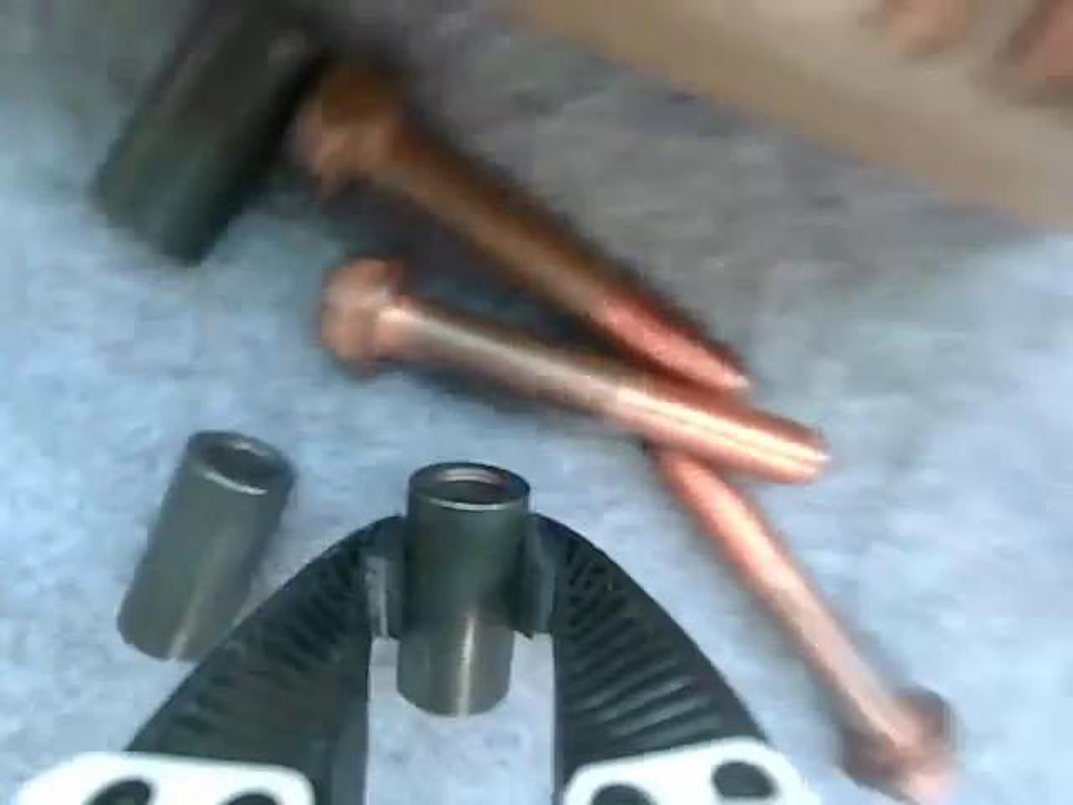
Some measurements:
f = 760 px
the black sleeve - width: 26 mm
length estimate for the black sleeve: 38 mm
